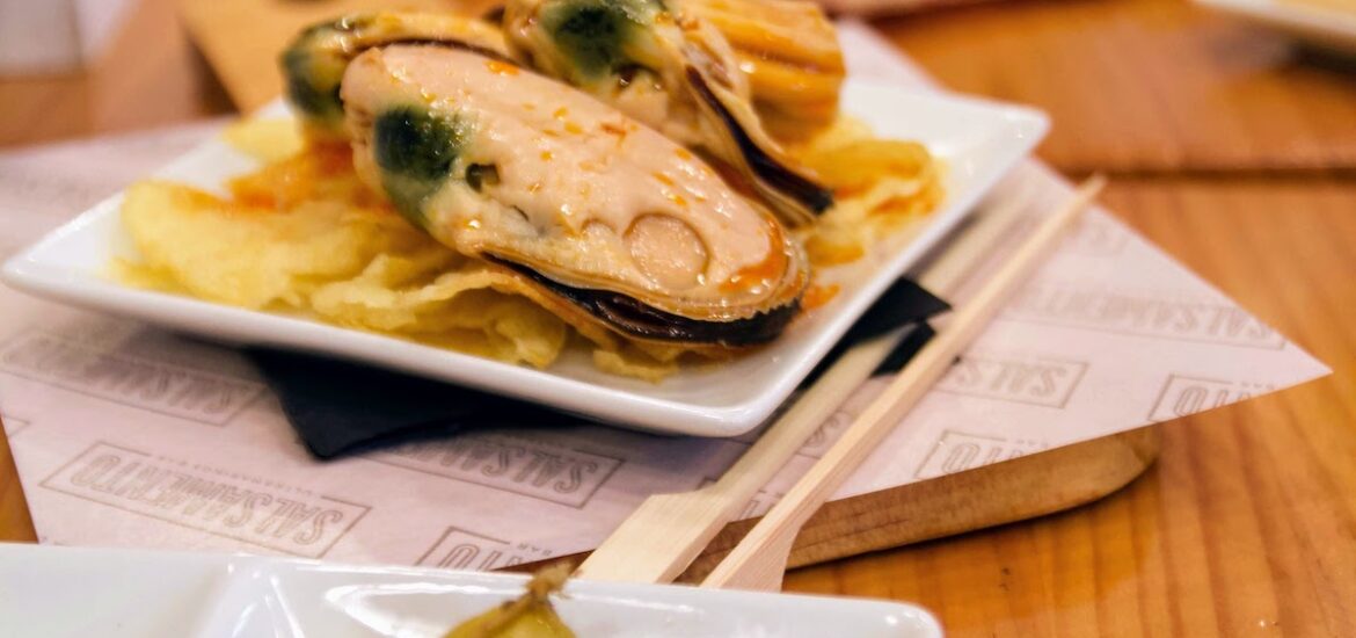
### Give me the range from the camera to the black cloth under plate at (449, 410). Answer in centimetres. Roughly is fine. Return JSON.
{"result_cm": 31}

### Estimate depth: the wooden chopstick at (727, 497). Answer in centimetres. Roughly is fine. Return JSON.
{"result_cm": 29}

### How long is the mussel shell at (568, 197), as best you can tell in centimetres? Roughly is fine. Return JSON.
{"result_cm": 8}

